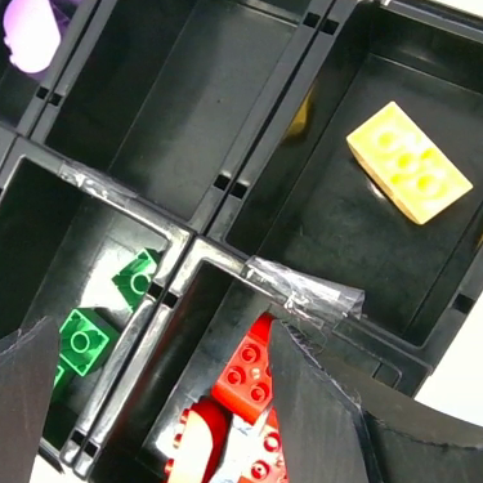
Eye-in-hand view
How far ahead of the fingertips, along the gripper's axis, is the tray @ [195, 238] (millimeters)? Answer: 88 mm
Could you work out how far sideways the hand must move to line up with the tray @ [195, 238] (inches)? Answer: right 0.5 in
